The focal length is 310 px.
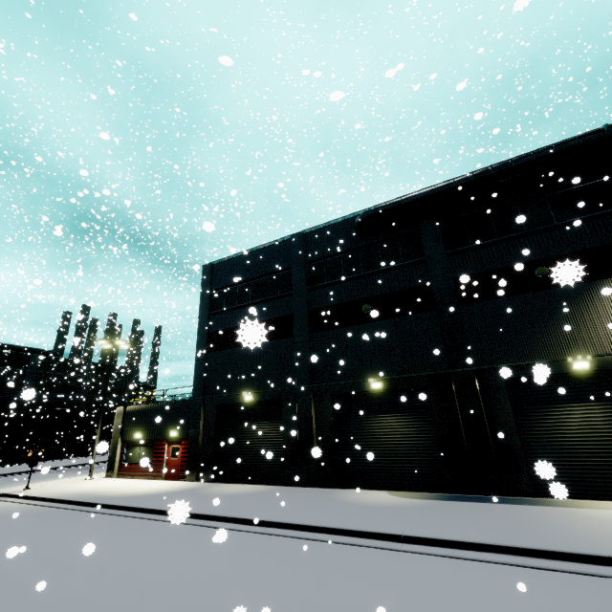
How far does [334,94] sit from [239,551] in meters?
10.9

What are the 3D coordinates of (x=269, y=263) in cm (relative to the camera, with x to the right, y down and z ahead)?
(-255, -294, 2116)

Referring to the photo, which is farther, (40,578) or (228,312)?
(228,312)

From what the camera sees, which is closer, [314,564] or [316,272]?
[314,564]

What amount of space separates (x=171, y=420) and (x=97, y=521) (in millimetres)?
8851

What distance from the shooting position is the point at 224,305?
22.1 metres

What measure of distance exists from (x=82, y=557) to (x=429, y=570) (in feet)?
31.3

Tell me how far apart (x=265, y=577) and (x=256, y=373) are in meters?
12.2

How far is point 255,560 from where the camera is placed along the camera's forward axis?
7.99 m

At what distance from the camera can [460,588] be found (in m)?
6.23

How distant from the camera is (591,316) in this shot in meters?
12.3

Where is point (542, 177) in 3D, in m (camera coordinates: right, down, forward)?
(11.35, -6.17, 14.68)

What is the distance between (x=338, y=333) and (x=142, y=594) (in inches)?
503

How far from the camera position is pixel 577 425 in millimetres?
11812

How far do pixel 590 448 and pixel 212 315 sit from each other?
20990mm

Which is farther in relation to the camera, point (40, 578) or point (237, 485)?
point (237, 485)

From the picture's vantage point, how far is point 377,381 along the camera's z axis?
15.5 meters

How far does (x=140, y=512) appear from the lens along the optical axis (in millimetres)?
12969

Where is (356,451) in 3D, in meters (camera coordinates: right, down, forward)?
(2.50, 7.26, 15.24)

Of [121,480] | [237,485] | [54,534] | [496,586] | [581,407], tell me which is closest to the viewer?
[496,586]

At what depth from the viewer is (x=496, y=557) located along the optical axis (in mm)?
7312

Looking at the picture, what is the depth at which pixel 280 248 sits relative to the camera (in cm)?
2108

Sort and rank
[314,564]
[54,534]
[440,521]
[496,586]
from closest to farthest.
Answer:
[496,586] → [314,564] → [440,521] → [54,534]
